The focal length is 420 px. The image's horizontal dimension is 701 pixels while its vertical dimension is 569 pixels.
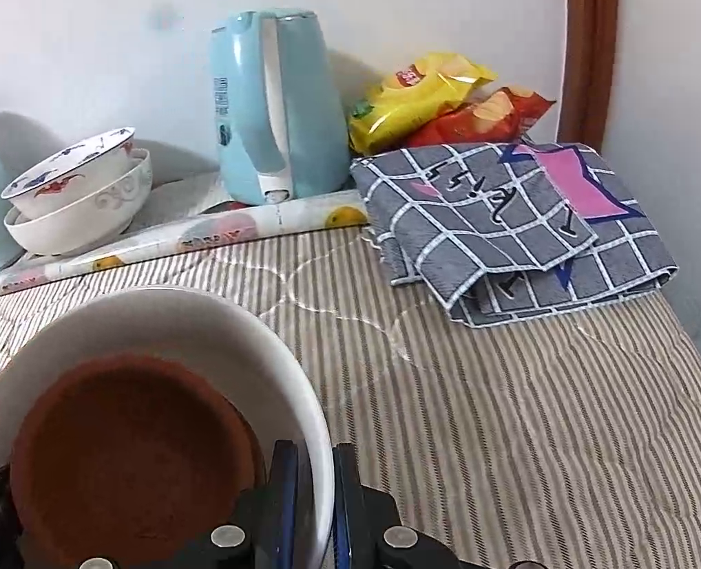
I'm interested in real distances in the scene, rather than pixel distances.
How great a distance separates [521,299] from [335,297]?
0.15 metres

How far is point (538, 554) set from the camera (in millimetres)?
182

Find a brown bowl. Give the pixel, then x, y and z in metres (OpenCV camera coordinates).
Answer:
(133,455), at (-0.067, 0.052, 0.111)

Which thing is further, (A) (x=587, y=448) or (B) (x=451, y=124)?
(B) (x=451, y=124)

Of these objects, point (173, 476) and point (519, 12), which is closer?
point (173, 476)

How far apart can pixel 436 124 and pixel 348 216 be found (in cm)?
15.4

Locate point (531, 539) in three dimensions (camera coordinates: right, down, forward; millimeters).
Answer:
(106, 137, 190)

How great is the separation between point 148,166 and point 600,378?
484 mm

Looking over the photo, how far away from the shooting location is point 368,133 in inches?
17.57

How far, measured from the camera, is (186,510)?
0.11m

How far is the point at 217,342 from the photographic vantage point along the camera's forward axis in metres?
0.13

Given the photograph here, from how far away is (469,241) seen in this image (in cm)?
29.4

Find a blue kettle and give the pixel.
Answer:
(270, 104)

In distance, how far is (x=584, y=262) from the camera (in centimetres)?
33.3

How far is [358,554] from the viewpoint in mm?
70

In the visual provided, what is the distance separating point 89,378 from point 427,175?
1.061 feet

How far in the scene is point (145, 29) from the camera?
41.4cm

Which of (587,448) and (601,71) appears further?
(601,71)

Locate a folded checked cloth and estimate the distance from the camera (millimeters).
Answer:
[511,221], 349 millimeters

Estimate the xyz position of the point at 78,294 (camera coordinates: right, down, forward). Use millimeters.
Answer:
(-277, 2, 372)
